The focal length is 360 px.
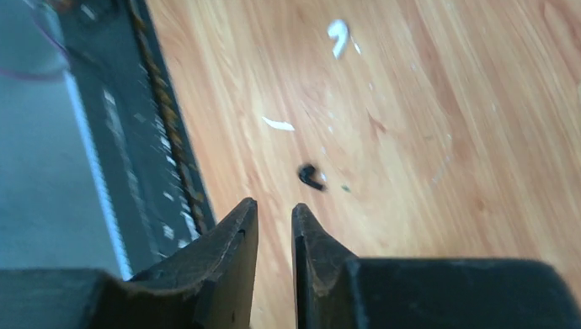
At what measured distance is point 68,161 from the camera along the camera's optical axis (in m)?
0.499

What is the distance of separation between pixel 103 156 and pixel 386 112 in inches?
14.26

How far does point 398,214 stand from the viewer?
0.331 metres

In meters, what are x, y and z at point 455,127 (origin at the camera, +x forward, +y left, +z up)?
(0.310, -0.142, 0.032)

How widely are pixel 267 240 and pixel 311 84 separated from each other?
16.8 centimetres

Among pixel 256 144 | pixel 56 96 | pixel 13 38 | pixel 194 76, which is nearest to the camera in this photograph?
pixel 256 144

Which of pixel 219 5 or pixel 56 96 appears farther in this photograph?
pixel 56 96

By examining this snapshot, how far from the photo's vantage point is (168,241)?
43.6 cm

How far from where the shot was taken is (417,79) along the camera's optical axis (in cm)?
32.1

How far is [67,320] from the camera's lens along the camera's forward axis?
3.1 cm

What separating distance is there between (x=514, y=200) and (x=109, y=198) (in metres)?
0.455

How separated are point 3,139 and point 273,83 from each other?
468 millimetres

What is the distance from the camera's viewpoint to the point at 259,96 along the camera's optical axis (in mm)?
382

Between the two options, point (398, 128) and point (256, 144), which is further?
point (256, 144)

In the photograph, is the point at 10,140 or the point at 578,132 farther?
the point at 10,140

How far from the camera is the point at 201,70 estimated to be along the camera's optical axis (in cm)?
41.0

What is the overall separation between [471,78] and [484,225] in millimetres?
125

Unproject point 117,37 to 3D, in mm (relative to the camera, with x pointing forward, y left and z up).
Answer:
(454, 220, 161)

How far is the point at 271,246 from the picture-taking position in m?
0.384

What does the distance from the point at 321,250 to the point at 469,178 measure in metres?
0.260

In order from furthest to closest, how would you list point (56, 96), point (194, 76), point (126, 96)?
point (56, 96) > point (126, 96) > point (194, 76)

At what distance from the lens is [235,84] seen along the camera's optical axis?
39.3 centimetres

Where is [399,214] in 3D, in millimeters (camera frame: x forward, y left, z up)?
(331, -100, -46)
